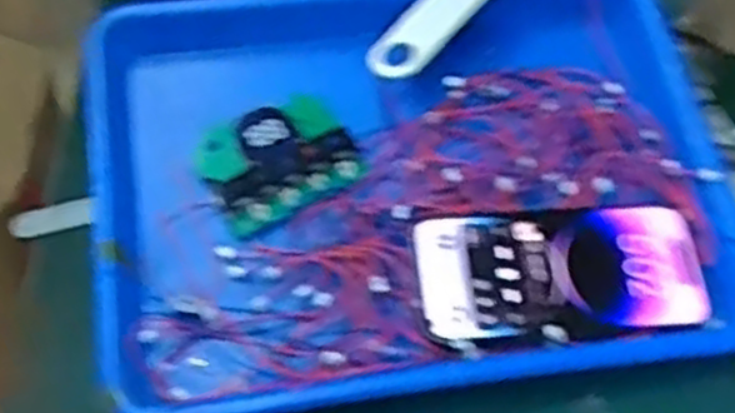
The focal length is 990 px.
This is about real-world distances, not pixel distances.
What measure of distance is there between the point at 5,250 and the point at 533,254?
0.76 metres

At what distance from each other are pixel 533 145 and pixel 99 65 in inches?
9.81

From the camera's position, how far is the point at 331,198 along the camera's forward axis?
1.747 feet

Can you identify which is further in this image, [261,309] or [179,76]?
[179,76]

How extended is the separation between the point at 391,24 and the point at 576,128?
121 millimetres

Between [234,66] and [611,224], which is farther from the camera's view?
[234,66]

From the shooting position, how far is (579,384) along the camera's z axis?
1.559 feet

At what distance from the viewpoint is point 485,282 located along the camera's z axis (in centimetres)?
50.5

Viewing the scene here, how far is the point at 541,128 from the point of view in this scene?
55.9cm

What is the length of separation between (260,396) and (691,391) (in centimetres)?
20.4

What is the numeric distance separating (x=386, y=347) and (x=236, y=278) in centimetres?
8.6

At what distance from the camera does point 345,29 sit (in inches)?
22.99

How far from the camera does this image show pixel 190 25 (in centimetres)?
56.5

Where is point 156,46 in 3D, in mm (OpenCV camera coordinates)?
(-122, -92, 568)

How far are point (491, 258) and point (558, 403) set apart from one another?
82mm

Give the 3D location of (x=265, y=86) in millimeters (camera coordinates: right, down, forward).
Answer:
(-59, -70, 575)

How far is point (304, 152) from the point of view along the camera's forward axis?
540mm

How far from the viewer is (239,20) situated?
0.57 metres

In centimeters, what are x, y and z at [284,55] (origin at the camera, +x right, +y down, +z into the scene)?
(-4.9, -8.9, 58.6)

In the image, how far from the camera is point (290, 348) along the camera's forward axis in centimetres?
49.6
